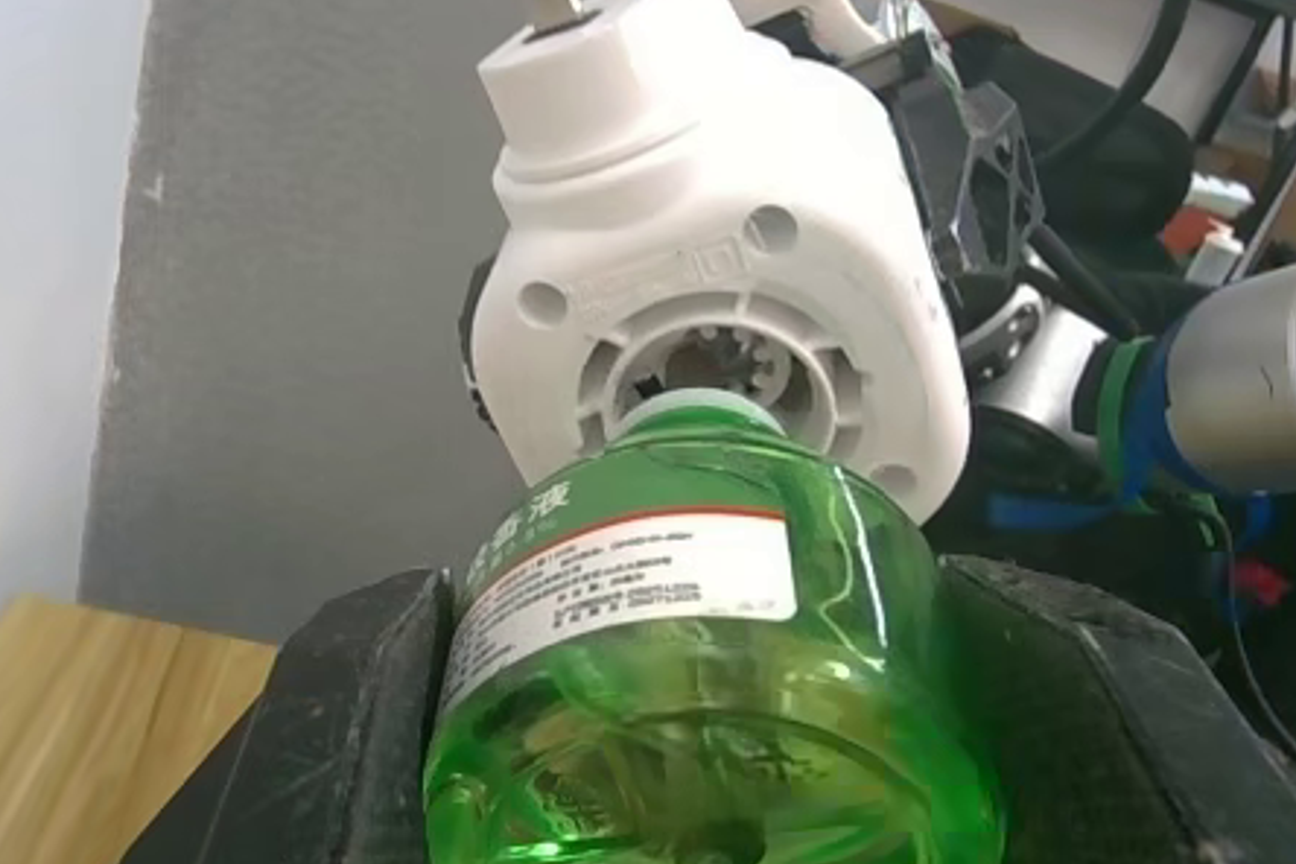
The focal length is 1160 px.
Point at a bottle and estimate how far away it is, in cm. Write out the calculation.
Position in the image: (710, 795)
Edge pixels: (428, 784), (937, 644)
Span in the image = √((937 − 428)² + (784 − 644)²) = 528 px
Physical span ≈ 3.9 cm
Distance = focal length × physical span / span in the image = 1160 × 3.9 / 528 = 8.6 cm
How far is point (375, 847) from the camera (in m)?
0.068
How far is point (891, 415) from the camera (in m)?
0.125
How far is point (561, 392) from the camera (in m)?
0.131
